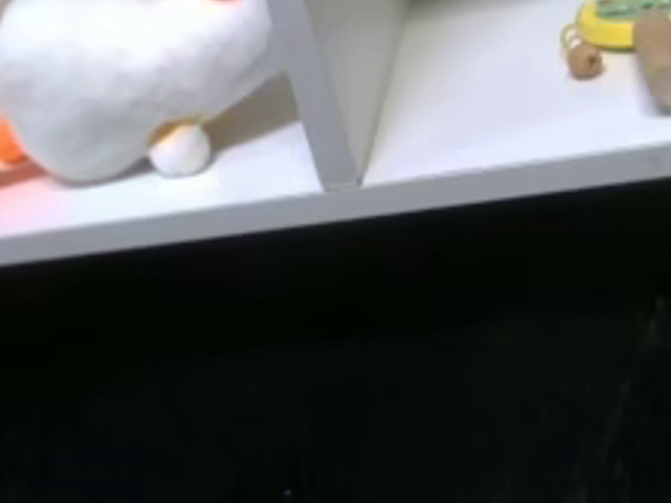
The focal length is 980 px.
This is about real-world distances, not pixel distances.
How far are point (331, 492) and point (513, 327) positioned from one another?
0.096m

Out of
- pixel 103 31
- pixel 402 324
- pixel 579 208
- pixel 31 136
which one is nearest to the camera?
pixel 103 31

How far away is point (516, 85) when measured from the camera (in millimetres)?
355

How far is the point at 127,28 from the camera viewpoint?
33.8cm

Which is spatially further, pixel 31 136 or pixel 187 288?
pixel 187 288

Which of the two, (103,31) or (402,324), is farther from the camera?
(402,324)

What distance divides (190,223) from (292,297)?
0.330ft

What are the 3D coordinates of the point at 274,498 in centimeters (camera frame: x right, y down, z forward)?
(-2.1, 8.2, 33.7)

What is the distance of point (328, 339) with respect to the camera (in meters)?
0.401

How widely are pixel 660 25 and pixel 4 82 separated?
0.779 feet

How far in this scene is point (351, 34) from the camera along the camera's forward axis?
0.337 m

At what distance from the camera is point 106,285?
0.477 m

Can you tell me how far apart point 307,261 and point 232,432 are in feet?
0.347

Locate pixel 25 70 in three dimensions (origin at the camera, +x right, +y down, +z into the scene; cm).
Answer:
(-11.1, -6.5, 34.7)

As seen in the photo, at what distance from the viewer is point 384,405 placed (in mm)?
361

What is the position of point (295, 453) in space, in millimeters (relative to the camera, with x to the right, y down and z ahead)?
(-14, 70, 352)

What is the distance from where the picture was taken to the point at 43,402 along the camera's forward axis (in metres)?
0.415

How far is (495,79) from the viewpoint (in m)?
0.362

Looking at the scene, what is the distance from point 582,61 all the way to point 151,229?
16.3 centimetres

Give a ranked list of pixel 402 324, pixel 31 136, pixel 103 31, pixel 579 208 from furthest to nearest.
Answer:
pixel 579 208 → pixel 402 324 → pixel 31 136 → pixel 103 31

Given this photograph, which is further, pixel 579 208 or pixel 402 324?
pixel 579 208

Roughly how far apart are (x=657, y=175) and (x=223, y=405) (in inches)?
7.25

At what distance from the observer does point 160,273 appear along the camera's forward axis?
474 millimetres
